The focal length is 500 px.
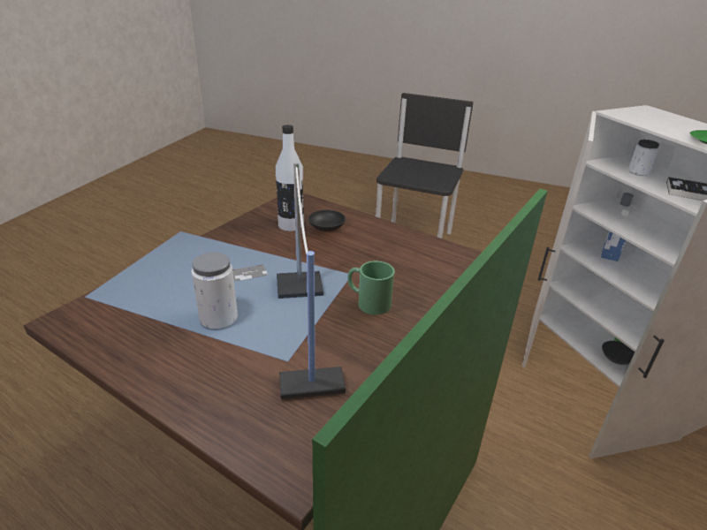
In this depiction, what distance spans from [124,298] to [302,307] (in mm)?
422

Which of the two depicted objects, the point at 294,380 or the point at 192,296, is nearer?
the point at 294,380

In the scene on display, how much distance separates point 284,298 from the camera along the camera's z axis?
1209 millimetres

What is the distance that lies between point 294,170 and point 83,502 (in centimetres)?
137.6

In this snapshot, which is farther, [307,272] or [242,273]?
[242,273]

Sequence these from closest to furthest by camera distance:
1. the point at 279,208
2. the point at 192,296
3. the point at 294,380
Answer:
the point at 294,380 → the point at 192,296 → the point at 279,208

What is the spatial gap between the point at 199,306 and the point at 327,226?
50.3 centimetres

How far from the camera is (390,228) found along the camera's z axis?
153.1 cm

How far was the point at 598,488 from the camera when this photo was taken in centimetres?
177.5

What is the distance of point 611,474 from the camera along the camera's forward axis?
5.978 feet

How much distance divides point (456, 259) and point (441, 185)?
1.497m

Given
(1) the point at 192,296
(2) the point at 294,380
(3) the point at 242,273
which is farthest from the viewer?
(3) the point at 242,273

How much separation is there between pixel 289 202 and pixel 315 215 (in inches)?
4.82

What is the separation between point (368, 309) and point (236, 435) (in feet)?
1.388

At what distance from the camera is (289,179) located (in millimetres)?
1408

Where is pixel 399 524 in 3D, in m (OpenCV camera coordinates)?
(0.100, 0.561, 1.092)

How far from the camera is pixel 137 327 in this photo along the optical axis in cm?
110.5

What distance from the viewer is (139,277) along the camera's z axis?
4.142 feet

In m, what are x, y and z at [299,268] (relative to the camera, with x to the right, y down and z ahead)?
(-0.131, 0.007, 1.217)

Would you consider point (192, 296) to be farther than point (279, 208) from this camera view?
No

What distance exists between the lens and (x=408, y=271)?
1.332 meters

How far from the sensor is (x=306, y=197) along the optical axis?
169.4 cm

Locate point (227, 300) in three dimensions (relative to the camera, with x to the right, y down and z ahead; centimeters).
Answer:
(-26.9, 7.6, 107.8)
